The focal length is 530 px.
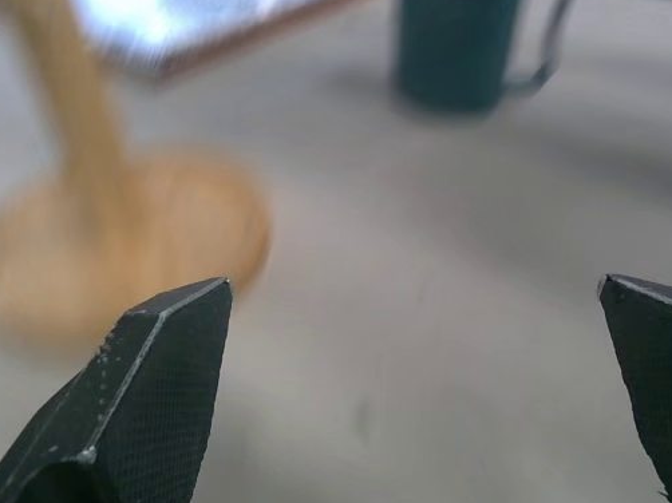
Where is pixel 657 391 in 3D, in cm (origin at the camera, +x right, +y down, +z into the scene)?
(5.0, 2.2, 7.7)

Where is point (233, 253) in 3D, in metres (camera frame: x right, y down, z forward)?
(-0.038, 0.001, 0.203)

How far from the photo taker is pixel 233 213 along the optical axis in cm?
22.2

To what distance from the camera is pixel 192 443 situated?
0.261ft

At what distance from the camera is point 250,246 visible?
20.7cm

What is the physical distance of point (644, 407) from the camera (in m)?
0.081

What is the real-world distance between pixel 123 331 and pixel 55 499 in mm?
22

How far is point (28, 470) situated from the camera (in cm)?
5.6

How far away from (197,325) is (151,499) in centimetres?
2.7

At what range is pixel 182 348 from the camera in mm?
78

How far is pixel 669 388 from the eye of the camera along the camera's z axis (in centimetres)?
7.4

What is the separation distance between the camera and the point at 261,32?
0.395m

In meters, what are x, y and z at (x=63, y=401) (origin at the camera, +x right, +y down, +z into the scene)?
(-0.032, 0.018, 0.063)

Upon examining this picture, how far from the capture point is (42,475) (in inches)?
2.20
